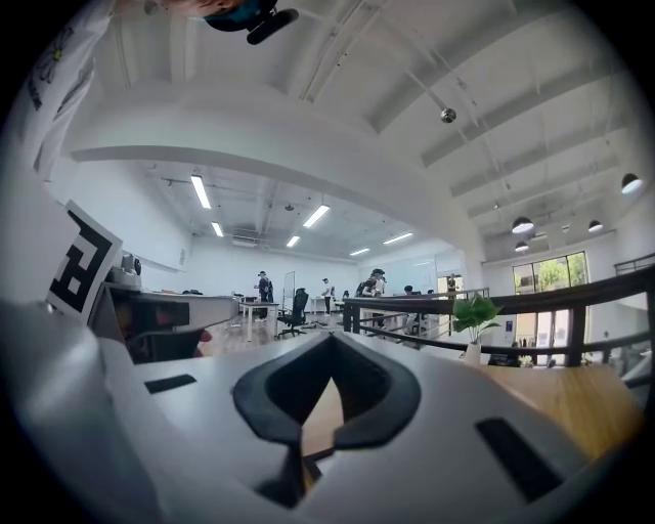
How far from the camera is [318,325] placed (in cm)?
421.5

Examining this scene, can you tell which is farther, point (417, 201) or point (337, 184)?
point (417, 201)

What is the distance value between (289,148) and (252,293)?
481.6 cm

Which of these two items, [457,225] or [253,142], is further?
[457,225]

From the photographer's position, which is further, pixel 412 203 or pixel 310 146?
pixel 412 203

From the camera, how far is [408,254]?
15.904 ft

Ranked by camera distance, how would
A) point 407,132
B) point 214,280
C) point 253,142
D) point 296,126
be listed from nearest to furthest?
1. point 253,142
2. point 296,126
3. point 407,132
4. point 214,280

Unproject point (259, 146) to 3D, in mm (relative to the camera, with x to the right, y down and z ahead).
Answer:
(-674, -1023, 1157)

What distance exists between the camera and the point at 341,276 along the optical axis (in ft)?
18.363

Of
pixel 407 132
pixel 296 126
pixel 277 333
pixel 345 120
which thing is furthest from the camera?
pixel 277 333

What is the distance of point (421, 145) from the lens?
90.86 inches

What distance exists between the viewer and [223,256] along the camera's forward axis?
15.037ft

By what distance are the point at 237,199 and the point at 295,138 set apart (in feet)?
9.944

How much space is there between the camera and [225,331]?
9.456 feet

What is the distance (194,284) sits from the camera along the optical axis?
4035 mm

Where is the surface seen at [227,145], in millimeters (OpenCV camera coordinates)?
(-917, -982, 1014)

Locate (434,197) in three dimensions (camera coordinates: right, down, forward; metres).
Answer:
(2.101, -1.271, 2.744)

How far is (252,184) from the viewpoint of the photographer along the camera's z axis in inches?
122.69

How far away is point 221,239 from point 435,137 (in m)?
6.427

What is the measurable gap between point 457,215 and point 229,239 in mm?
7078

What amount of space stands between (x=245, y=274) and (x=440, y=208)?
231.17 inches

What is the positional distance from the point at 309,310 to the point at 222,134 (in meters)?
5.080

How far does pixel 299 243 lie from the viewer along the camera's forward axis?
519.2 centimetres
